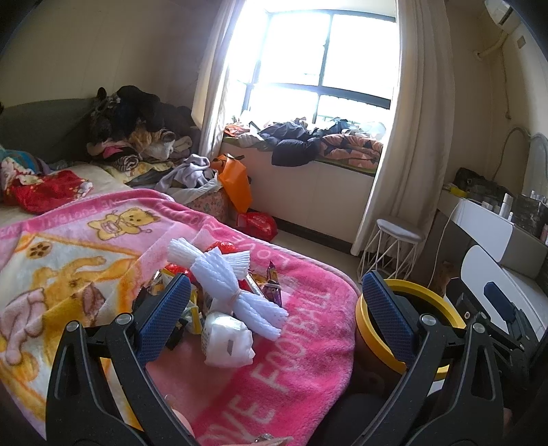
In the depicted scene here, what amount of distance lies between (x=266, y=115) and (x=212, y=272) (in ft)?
7.68

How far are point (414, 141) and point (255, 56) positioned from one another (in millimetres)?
2263

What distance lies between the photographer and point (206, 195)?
1.45 m

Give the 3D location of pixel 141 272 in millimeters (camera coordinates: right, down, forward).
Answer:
(-235, 95, 310)

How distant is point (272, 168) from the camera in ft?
5.66

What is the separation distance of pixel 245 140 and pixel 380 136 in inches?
45.10

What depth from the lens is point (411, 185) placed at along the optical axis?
3.943 ft

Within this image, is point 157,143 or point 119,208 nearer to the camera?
point 119,208

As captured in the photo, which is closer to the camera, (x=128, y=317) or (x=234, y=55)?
(x=128, y=317)

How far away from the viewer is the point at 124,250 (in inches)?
14.80

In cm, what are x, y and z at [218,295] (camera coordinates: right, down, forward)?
(-7.2, 9.9, 25.2)

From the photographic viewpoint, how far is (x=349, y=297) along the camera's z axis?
0.40 metres

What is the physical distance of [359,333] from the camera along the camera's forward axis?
0.970ft

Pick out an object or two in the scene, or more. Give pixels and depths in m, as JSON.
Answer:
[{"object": "orange bag", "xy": [236, 185], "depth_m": 1.573}, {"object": "red bag", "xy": [256, 223], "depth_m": 1.656}, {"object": "crumpled white tissue wad", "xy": [227, 343], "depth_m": 0.180}, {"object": "pink blanket", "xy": [291, 370], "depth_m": 0.224}, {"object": "purple wrapper", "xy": [272, 286], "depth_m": 0.343}]

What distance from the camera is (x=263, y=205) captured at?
185.1cm

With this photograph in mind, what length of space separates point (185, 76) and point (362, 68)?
2.03m

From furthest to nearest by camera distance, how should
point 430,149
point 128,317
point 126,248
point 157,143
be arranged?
point 157,143 → point 430,149 → point 126,248 → point 128,317

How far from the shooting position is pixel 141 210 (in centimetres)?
58.2
